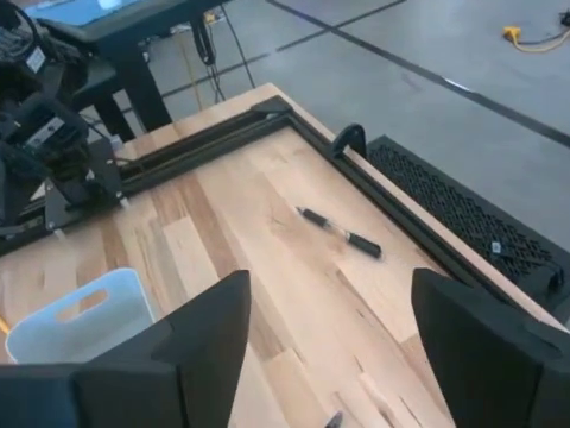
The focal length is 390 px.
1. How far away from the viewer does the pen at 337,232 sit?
~1.6 ft
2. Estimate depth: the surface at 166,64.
~10.5 ft
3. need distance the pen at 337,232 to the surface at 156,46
~11.9 ft
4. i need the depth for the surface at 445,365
~0.3 ft
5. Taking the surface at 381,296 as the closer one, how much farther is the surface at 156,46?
~10.2 ft
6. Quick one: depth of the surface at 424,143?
~6.4 ft
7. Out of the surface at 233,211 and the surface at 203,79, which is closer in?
the surface at 233,211
